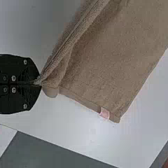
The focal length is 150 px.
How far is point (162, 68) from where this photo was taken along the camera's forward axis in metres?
0.380

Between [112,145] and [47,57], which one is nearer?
[47,57]

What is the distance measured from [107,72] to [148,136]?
0.239 m

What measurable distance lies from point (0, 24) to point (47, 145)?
115.6 centimetres

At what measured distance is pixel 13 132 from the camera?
0.984m

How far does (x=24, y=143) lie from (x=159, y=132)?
1034mm

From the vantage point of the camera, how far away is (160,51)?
35.6cm

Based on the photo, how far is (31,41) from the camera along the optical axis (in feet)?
0.874

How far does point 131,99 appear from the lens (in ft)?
1.204

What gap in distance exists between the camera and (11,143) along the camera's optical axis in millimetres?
1130

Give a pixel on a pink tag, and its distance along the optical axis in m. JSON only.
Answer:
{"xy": [105, 112], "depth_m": 0.355}

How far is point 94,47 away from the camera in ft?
1.003

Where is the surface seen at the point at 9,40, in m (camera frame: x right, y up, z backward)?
(-0.123, 0.072, -0.255)

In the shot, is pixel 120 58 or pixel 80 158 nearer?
pixel 120 58

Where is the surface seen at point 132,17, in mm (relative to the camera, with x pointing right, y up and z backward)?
(102, 139, -312)

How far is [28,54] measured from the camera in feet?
0.886

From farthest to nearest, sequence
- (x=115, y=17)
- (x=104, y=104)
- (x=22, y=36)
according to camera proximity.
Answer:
(x=104, y=104) → (x=115, y=17) → (x=22, y=36)

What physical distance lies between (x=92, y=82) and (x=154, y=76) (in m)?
0.172

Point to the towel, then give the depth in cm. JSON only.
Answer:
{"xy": [122, 52], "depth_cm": 32.6}
